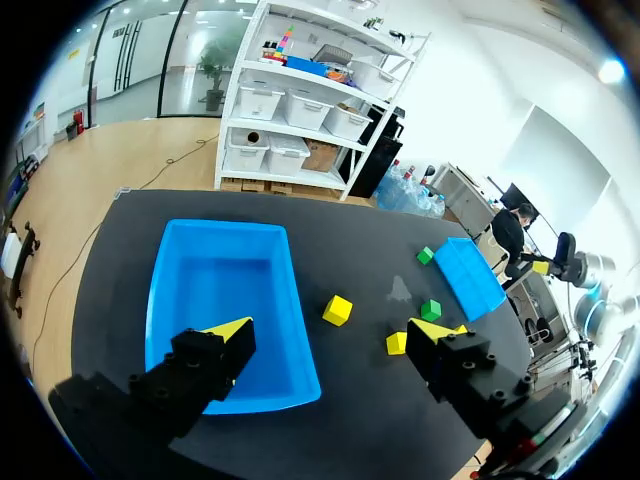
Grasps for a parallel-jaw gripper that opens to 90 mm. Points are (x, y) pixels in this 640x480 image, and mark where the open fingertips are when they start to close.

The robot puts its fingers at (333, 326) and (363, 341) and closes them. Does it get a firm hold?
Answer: No

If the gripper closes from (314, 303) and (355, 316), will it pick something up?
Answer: Yes

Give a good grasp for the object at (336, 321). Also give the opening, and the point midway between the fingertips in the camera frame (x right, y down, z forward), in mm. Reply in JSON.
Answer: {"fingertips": [[319, 305], [349, 320]], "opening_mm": 53, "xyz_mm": [8, 104, 306]}

